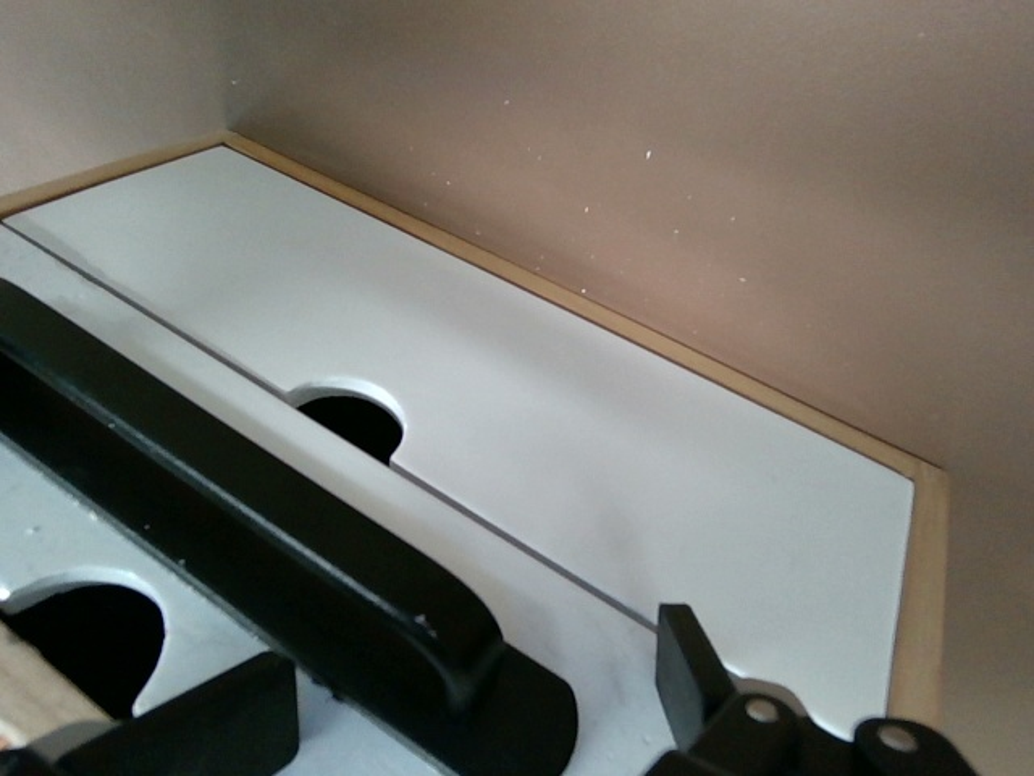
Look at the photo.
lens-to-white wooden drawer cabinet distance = 0.184 meters
